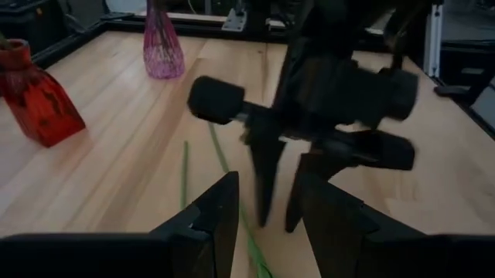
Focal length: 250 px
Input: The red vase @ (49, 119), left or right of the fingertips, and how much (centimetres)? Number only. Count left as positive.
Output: +24.8
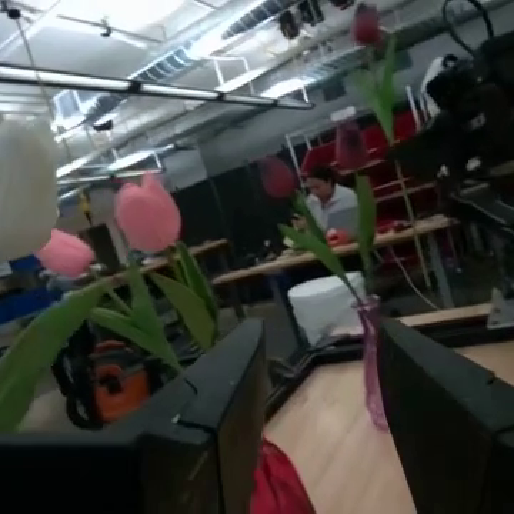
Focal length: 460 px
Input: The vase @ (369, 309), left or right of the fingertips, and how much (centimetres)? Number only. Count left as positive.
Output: -7.8
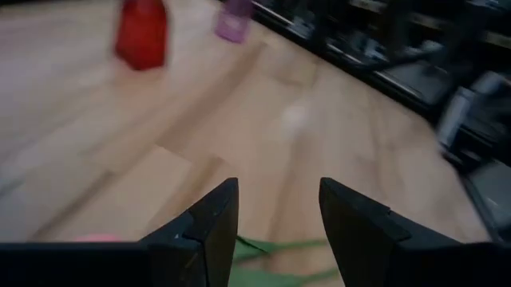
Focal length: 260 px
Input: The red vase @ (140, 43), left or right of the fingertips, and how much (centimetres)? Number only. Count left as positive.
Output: +15.1
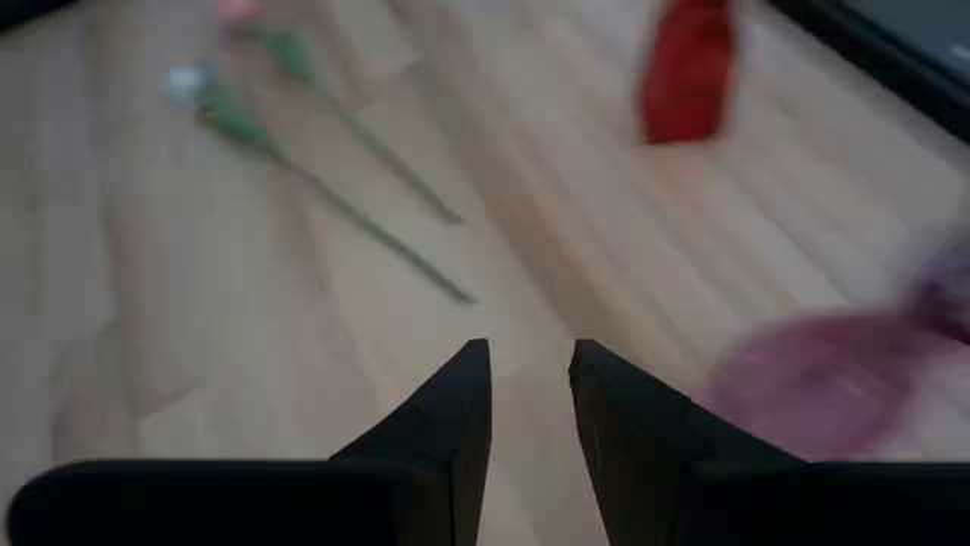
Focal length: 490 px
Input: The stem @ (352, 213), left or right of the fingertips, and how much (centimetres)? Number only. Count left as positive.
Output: +10.5
